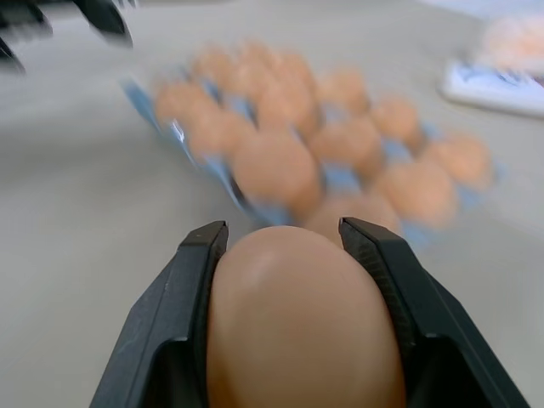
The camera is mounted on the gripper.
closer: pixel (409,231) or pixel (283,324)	pixel (283,324)
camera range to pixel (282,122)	214 millimetres
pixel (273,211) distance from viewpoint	170 millimetres
